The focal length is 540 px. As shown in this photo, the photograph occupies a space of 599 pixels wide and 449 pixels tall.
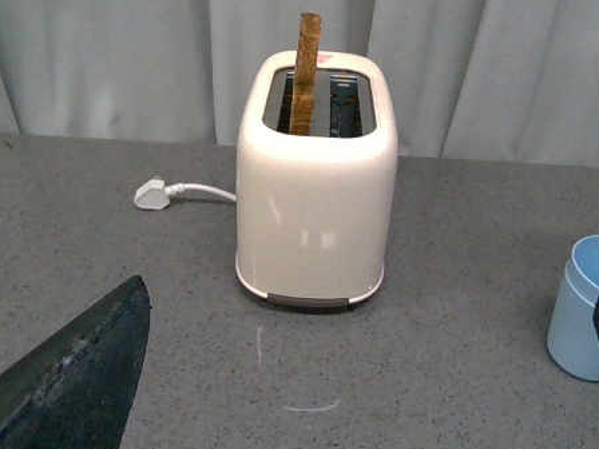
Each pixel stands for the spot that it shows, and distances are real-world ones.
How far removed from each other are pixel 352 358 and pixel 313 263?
83mm

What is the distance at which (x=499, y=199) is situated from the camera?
0.636m

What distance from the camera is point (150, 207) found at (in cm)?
59.4

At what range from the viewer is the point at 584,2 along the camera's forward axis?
0.582m

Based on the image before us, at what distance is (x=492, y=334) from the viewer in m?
0.461

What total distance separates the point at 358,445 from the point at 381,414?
31 mm

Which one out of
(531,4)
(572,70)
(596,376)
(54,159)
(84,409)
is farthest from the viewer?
(54,159)

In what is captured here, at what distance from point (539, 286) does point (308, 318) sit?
230mm

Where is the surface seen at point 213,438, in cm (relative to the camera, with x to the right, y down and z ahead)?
(-5.9, 14.9, 37.9)

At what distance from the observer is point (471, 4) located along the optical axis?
0.600 m

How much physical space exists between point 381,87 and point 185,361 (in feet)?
0.953

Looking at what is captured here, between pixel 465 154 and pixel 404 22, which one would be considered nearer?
pixel 404 22

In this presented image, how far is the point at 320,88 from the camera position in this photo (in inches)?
18.93

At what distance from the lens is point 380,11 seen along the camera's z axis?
1.957ft

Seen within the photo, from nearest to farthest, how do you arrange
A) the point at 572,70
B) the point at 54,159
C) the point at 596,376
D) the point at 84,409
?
the point at 84,409, the point at 596,376, the point at 572,70, the point at 54,159

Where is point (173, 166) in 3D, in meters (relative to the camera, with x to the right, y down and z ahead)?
(-0.158, -0.073, 0.672)

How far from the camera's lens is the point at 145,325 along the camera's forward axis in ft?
0.331

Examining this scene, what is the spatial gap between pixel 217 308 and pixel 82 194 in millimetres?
248

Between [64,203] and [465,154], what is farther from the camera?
[465,154]

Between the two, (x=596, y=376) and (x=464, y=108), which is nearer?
(x=596, y=376)

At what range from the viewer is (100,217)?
584mm

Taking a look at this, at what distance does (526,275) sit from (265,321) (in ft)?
0.862

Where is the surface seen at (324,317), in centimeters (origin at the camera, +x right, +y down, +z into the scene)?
(2.2, 8.1, 47.4)
